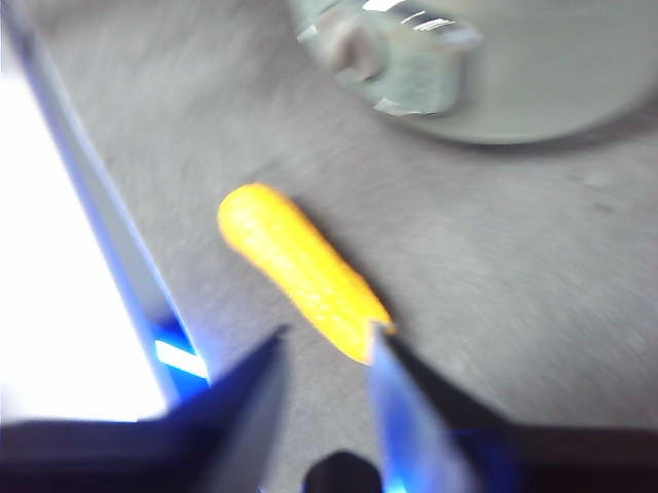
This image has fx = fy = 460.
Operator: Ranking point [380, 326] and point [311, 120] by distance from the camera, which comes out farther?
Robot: point [311, 120]
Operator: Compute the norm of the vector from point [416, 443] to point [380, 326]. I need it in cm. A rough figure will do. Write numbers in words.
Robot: twenty centimetres
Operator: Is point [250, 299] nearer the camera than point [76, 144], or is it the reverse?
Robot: point [250, 299]
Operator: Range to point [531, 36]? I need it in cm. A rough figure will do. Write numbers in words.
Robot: twenty centimetres
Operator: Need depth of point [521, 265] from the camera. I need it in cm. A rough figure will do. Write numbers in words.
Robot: twenty-eight centimetres
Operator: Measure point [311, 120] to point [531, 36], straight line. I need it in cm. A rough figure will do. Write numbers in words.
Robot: sixteen centimetres
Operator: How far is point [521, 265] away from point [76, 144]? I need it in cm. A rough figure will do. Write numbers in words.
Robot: thirty-three centimetres
